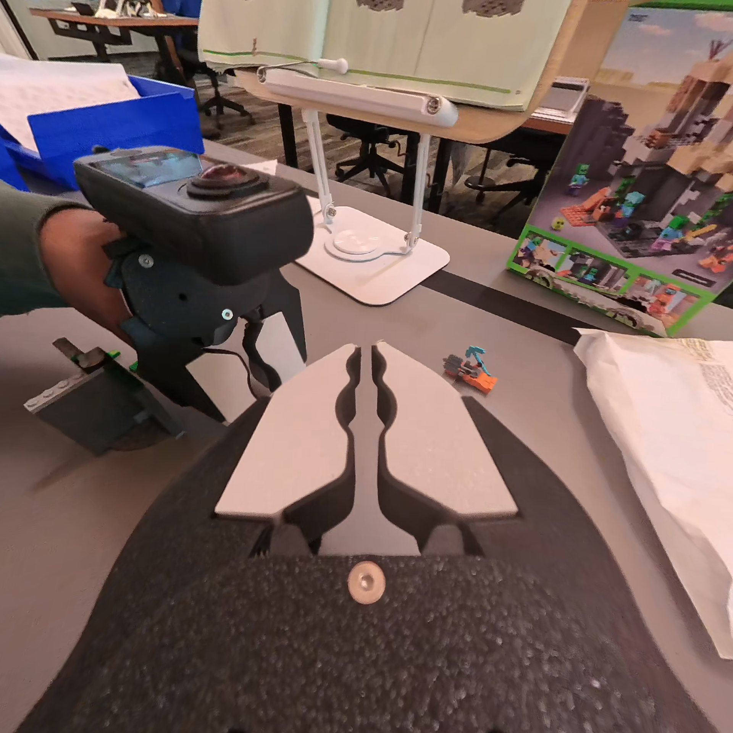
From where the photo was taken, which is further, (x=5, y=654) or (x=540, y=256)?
(x=540, y=256)

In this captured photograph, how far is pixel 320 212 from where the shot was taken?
0.49 m

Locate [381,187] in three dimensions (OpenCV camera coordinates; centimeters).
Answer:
(11.6, -134.1, 230.5)

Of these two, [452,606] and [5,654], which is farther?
[5,654]

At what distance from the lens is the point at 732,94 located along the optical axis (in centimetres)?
23.0

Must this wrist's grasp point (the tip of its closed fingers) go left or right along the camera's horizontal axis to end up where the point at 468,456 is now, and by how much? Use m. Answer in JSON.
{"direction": "right", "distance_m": 0.025}

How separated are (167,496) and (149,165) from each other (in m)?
0.13

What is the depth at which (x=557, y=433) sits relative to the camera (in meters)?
0.25

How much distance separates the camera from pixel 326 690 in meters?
0.04

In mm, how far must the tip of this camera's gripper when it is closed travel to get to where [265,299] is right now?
81

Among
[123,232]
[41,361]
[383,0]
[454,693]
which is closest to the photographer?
[454,693]

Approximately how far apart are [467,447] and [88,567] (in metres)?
0.24

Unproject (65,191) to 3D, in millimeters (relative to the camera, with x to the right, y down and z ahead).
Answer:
(-499, -290, 509)

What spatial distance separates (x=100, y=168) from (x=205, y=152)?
70.9 centimetres

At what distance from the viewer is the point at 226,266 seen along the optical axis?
0.09 meters

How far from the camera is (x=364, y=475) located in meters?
0.22

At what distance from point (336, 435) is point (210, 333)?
119 millimetres

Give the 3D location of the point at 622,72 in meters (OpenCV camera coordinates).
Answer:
(0.218, -0.250, 0.261)

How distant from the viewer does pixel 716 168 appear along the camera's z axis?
0.25 metres

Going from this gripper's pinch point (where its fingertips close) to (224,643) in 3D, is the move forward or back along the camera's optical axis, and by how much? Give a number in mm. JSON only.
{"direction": "back", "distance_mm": 101}

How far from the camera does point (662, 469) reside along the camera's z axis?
0.681 ft

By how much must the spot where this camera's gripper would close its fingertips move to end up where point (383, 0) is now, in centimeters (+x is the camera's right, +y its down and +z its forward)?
(1.3, -29.1, 10.7)

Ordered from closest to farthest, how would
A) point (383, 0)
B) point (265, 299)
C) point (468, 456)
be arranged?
point (468, 456), point (265, 299), point (383, 0)

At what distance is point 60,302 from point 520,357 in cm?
35.9

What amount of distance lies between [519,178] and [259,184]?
318.9 cm

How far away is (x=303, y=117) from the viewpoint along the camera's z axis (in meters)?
0.35
